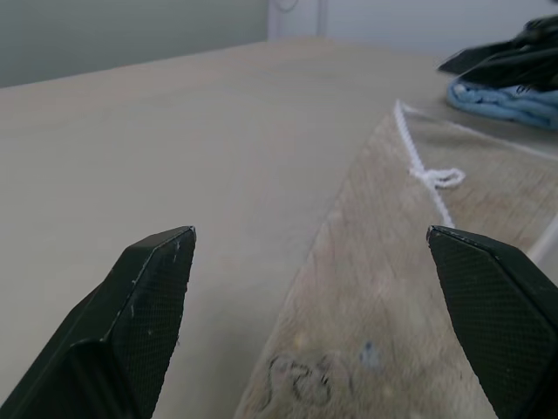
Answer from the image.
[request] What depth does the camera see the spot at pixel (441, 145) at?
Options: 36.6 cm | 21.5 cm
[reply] 36.6 cm
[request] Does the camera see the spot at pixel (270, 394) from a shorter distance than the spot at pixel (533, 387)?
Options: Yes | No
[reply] No
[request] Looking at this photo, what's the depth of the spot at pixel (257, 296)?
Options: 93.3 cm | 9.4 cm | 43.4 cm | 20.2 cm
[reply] 20.2 cm
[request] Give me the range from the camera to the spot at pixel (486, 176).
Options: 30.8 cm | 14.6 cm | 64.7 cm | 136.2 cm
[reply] 30.8 cm
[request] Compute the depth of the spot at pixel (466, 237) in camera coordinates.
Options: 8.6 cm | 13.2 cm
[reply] 8.6 cm
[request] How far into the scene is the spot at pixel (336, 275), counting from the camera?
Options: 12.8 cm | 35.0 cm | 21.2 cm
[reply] 21.2 cm
